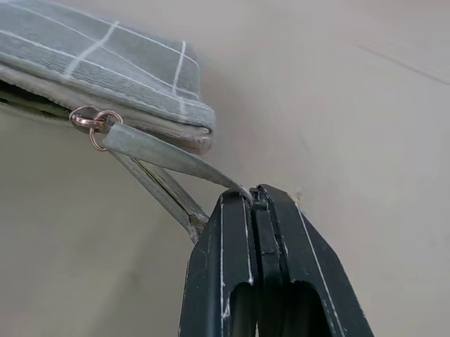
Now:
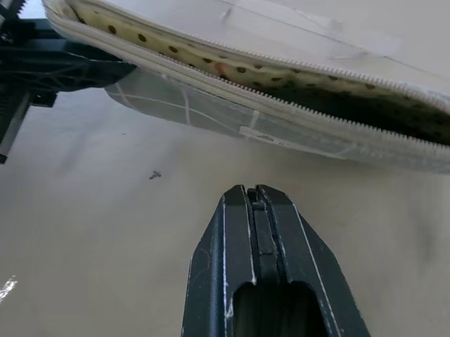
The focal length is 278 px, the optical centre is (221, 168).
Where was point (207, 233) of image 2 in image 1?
on the gripper
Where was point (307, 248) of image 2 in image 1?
on the gripper
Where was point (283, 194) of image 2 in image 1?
on the gripper
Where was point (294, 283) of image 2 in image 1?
on the gripper
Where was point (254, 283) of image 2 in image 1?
on the gripper
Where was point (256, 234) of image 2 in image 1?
on the gripper
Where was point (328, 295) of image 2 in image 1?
on the gripper
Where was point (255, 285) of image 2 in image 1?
on the gripper
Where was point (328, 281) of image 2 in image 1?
on the gripper
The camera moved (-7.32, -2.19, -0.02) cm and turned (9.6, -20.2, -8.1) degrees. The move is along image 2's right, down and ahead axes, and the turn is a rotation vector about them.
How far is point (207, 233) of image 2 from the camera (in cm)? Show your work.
Match in image 1: it moves with the camera, so can't triangulate
Depth ≈ 7.0 cm
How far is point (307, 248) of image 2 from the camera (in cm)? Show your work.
Match in image 1: it moves with the camera, so can't triangulate
Depth ≈ 6.5 cm
